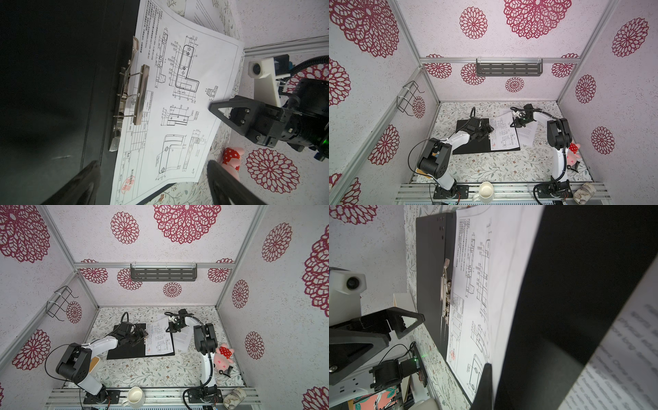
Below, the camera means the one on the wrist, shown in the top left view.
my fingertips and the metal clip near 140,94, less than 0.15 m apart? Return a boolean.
true

